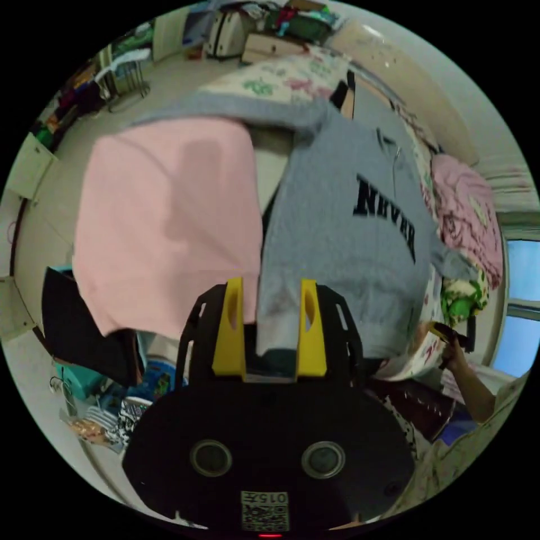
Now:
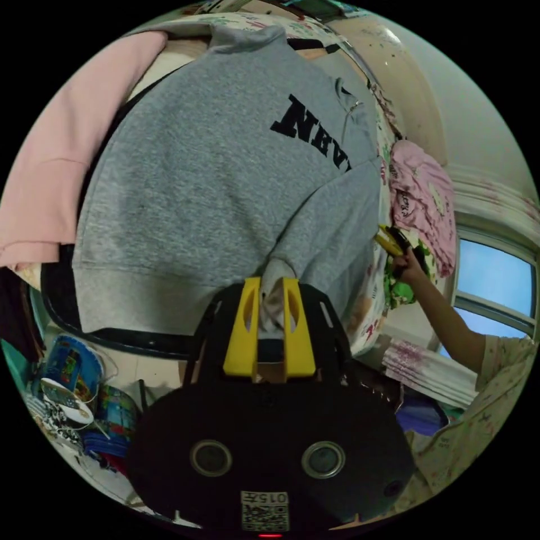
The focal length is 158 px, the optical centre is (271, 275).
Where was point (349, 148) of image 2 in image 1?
[400, 199]
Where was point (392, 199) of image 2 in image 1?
[440, 225]
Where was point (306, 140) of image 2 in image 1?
[374, 212]
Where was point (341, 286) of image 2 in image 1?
[404, 316]
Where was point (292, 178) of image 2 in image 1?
[371, 250]
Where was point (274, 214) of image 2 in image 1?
[363, 279]
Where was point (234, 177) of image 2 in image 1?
[342, 261]
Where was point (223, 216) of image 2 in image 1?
[339, 287]
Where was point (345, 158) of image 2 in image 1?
[400, 213]
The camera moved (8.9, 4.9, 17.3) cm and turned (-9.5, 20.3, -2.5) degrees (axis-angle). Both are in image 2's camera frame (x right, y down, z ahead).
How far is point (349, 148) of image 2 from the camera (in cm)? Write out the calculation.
Match in image 1: (400, 199)
Lens distortion: too large to triangulate
Depth ≈ 35.5 cm
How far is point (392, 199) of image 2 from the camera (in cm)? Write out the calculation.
Match in image 1: (440, 225)
Lens distortion: too large to triangulate
Depth ≈ 76.9 cm
